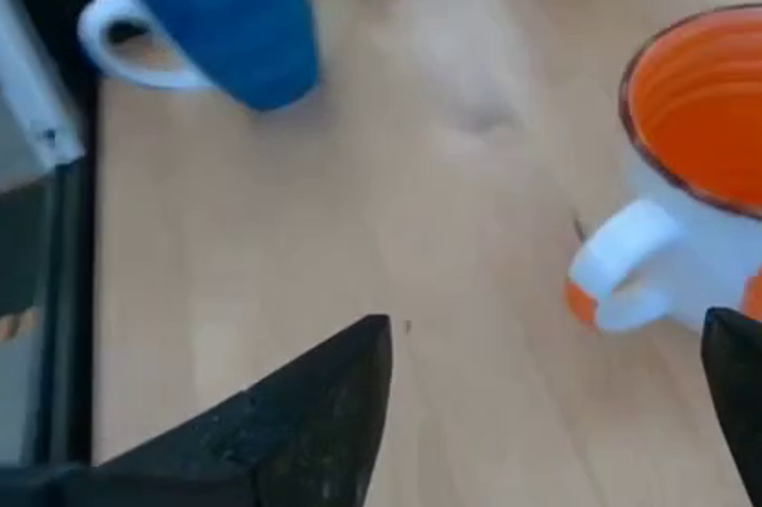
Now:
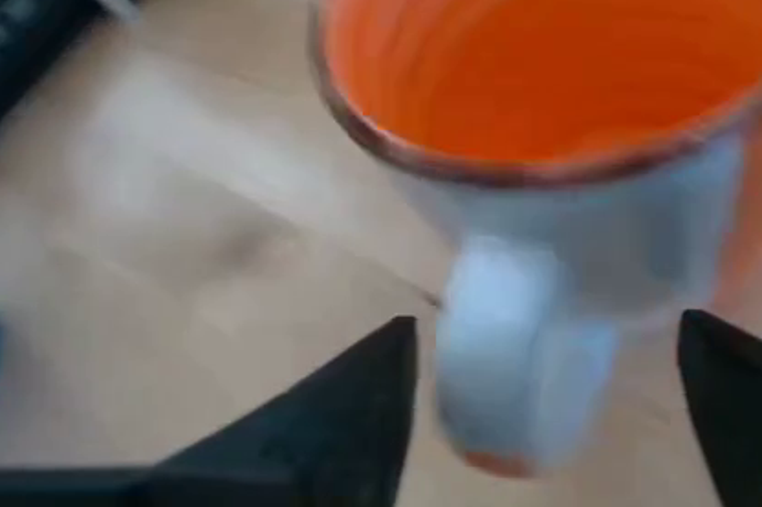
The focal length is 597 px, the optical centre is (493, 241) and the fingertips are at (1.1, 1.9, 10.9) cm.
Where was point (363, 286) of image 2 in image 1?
[545, 195]
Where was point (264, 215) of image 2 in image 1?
[509, 109]
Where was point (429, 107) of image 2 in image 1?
[662, 122]
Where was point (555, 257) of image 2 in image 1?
[677, 231]
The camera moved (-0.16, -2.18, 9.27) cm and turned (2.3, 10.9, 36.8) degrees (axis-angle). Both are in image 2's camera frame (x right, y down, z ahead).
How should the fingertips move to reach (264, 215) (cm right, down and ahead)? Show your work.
Same point in image 1: (509, 109)
Lens distortion: small
Corrected for the turn = (509, 109) rotated by (-2.3, -10.9, -36.8) degrees = (326, 182)
Shift in x = 326 − 264 = 62 px
Pixels from centre = 326 − 493 = -167 px
Depth = (focal length × move right − pixels from centre × move ahead) ÷ shift = (597 × (-0.16) − (-167) × 9.27) ÷ 62 = (-95.52 − (-1548.09)) ÷ 62 = 1452.57 ÷ 62 = 23.4 cm
Right of the camera = (x − centre x) × depth ÷ focal length = (264 − 493) × 23.4 ÷ 597 = -9.0 cm
Down from the camera = (y − centre y) × depth ÷ focal length = (215 − 241) × 23.4 ÷ 597 = -1.0 cm
From the fingertips = (right, down, depth) − fingertips = (-9.0, -1.0, 23.4) − (1.1, 1.9, 10.9) = (-10.1, -2.9, 12.5) cm
Between the fingers? no
